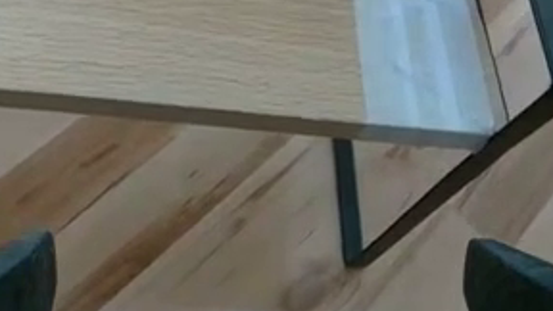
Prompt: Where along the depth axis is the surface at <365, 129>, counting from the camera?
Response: 206 mm

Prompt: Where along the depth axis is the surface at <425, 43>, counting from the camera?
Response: 224 mm

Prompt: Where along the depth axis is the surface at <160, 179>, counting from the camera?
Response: 337 mm

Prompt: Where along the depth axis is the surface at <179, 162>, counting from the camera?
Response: 344 mm

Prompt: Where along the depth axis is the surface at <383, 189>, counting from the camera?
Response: 367 mm

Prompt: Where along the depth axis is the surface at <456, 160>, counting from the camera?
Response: 388 mm

